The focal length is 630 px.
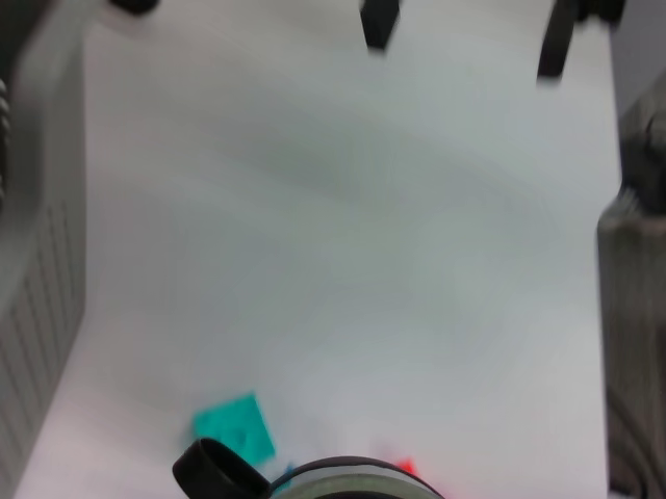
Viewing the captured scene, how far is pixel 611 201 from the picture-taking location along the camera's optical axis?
1.519ft

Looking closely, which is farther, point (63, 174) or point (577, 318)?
point (577, 318)

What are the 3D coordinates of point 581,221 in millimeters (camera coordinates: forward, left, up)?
(444, -177, 22)

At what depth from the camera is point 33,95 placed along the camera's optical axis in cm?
14.6

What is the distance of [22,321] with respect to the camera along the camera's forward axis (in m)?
0.202

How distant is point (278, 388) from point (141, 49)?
24.1cm

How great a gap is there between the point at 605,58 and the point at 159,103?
38.5 cm

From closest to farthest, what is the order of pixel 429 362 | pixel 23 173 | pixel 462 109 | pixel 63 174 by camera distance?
pixel 23 173, pixel 63 174, pixel 429 362, pixel 462 109

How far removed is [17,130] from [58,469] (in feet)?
0.609

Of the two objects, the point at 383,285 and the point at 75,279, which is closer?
the point at 75,279

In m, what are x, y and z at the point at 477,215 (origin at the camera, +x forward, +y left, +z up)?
(0.421, -0.100, 0.025)

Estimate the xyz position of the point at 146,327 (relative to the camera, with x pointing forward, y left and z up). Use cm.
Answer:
(32.2, 9.1, -3.8)

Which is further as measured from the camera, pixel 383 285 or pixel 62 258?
pixel 383 285

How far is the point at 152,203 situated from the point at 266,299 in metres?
0.086

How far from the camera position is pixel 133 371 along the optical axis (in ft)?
1.016

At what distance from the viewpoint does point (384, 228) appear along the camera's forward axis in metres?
0.395

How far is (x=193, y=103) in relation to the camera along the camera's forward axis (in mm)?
404

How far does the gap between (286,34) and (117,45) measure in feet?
0.390

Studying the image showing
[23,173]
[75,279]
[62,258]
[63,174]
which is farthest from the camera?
[75,279]

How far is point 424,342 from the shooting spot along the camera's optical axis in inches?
14.22

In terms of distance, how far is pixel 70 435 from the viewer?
288mm

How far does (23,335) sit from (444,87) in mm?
361

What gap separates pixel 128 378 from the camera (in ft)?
1.008
